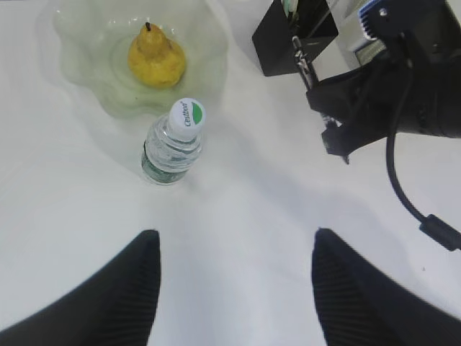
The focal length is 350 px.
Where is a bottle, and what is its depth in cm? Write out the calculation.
Pixel: (173, 142)
Endpoints: (153, 125), (197, 158)
Size in the image = sqrt((197 - 153)^2 + (158 - 125)^2) = 55 px
Physical size ≈ 5.6 cm
Depth = focal length * physical size / size in the image = 350 * 5.6 / 55 = 35.6 cm
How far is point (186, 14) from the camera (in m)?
0.511
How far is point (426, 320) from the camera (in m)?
0.069
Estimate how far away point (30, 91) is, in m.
0.449
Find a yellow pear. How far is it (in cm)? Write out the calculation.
Pixel: (155, 58)
Endpoints: (139, 79), (172, 40)
Size in the image = sqrt((172 - 139)^2 + (79 - 40)^2) = 51 px
Physical size ≈ 6.7 cm
Depth = focal length * physical size / size in the image = 350 * 6.7 / 51 = 46.0 cm
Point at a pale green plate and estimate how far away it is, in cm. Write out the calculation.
Pixel: (96, 30)
Endpoints: (60, 59), (225, 59)
Size in the image = 225 - 60 = 165 px
Physical size ≈ 20.5 cm
Depth = focal length * physical size / size in the image = 350 * 20.5 / 165 = 43.5 cm
